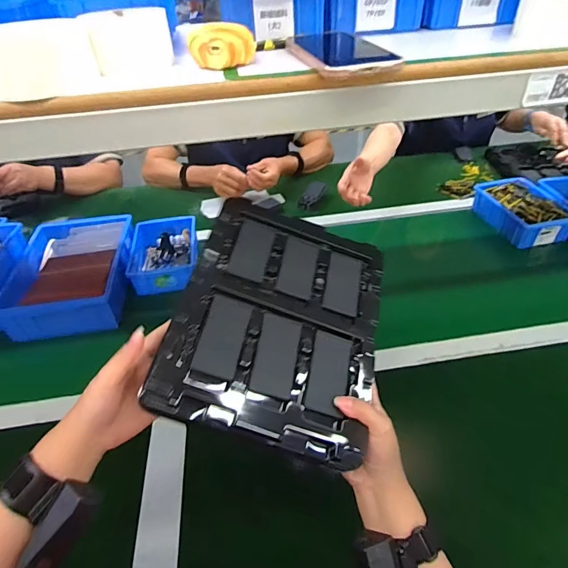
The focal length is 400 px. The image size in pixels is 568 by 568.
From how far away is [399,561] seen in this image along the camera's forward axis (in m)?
0.35

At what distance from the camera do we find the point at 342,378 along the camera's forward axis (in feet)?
1.39

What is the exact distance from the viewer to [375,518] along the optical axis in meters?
0.39

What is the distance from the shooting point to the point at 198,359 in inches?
15.13

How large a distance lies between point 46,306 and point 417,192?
926 mm

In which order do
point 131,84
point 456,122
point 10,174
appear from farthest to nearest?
point 456,122 > point 10,174 > point 131,84

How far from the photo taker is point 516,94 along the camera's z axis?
17.41 inches

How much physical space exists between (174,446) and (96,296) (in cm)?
30.8

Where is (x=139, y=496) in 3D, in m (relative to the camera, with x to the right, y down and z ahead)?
(-0.184, 0.270, 0.511)

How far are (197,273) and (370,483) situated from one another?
28.0 cm

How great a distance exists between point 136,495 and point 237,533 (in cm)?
13.7

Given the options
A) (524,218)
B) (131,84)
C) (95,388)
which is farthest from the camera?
(524,218)

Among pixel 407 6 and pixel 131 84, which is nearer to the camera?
pixel 131 84

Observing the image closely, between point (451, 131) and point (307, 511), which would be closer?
point (307, 511)

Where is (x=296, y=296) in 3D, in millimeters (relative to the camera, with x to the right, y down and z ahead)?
(14, 14, 466)

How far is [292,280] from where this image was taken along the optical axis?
0.47 metres

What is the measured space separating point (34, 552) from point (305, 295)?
13.13 inches

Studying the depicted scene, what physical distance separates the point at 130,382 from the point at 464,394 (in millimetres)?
544

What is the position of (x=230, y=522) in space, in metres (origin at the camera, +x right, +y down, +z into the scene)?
(-0.067, 0.301, 0.507)

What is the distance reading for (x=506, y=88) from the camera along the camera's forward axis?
0.44m

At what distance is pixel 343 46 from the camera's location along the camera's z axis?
1.768 ft

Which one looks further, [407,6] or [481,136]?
[481,136]

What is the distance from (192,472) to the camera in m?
0.54
